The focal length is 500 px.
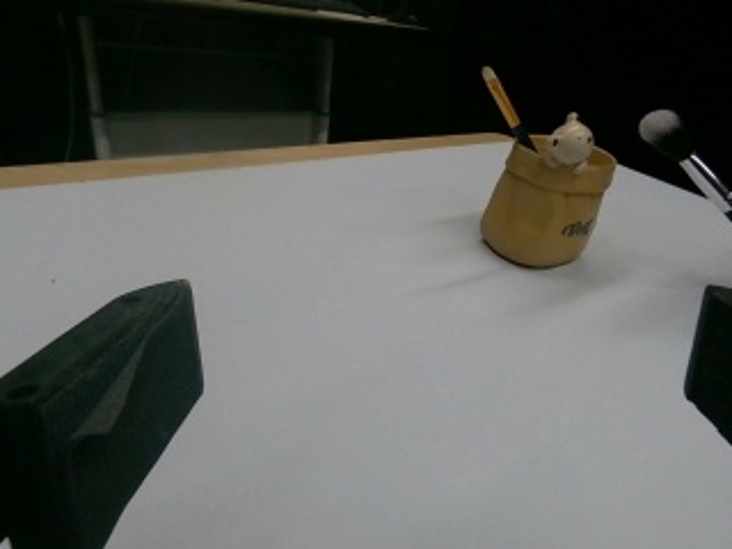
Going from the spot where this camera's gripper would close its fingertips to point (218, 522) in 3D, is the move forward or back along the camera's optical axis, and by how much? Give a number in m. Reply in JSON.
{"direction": "forward", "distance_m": 0.055}

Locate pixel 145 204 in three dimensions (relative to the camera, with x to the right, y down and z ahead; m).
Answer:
(-0.156, -0.050, 0.362)

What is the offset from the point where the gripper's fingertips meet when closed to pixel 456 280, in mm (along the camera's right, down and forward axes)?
(44, -4, 214)

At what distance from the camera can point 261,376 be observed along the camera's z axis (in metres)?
0.229

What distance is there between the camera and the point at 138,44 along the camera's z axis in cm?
147.6

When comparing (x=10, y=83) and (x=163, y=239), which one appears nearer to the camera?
(x=163, y=239)

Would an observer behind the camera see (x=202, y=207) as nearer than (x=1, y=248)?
No

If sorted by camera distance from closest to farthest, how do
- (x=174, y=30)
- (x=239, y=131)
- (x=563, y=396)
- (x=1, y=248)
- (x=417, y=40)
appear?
(x=563, y=396), (x=1, y=248), (x=417, y=40), (x=174, y=30), (x=239, y=131)

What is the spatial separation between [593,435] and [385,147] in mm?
457

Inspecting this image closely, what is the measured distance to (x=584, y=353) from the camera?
0.274 m

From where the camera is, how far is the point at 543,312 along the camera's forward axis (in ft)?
0.997

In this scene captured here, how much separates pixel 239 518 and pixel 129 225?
22.8cm

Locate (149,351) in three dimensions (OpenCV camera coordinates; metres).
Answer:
(-0.031, 0.011, 0.074)

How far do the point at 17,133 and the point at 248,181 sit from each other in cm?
138.5

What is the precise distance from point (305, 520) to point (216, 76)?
5.565 feet

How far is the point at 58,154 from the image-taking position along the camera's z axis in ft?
5.034

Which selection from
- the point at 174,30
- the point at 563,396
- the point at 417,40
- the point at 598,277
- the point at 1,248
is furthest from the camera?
the point at 174,30

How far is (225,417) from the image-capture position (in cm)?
20.7

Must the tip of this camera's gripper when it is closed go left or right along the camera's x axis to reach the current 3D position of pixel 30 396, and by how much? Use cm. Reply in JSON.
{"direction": "left", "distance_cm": 5.3}

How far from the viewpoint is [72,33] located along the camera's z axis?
1.378 m

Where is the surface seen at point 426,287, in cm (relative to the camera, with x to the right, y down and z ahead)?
(3.9, 0.8, 31.4)

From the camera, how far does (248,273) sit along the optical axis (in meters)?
0.303

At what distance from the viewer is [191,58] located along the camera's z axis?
1.572m

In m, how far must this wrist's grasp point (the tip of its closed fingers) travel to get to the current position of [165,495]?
0.125

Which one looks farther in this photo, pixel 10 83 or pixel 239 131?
pixel 239 131

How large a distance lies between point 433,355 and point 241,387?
0.096m

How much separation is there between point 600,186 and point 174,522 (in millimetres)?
308
